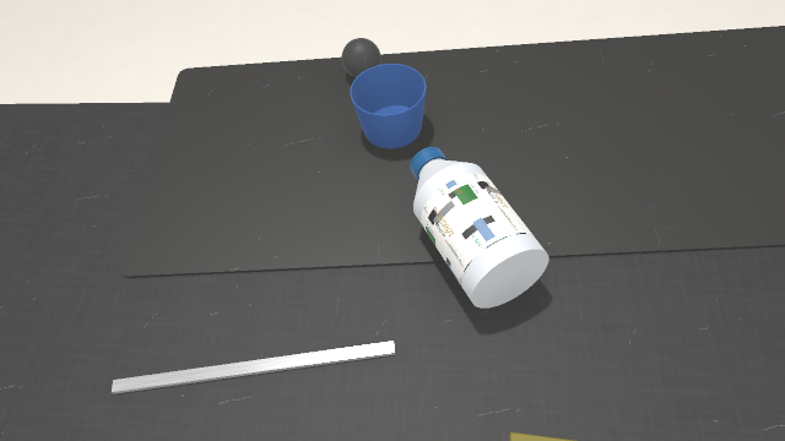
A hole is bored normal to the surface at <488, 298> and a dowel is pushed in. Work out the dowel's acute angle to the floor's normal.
90°
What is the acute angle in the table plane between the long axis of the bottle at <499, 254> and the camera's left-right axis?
64°
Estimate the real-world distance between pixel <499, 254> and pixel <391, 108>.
23.6cm
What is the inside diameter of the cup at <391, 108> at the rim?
6.6cm
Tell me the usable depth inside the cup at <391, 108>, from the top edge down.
4.5cm
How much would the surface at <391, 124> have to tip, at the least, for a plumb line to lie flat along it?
7°
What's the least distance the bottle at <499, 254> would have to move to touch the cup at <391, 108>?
4.6cm
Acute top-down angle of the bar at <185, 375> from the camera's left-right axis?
6°
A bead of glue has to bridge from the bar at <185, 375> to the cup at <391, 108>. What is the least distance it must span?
19.4cm
